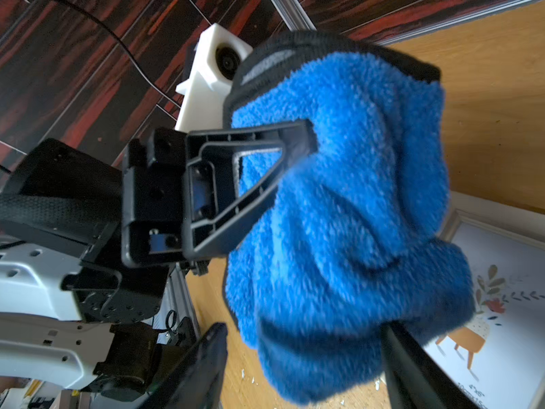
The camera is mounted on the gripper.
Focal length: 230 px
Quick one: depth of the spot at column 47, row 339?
Looks like 298mm.
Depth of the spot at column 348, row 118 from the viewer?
Estimated at 80mm.
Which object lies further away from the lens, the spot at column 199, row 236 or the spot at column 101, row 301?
The spot at column 101, row 301, I'd say.
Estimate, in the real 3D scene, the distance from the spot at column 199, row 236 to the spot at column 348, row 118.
I'd say 88mm.
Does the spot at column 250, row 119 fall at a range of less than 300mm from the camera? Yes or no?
Yes
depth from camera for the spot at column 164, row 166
It's 126mm away.
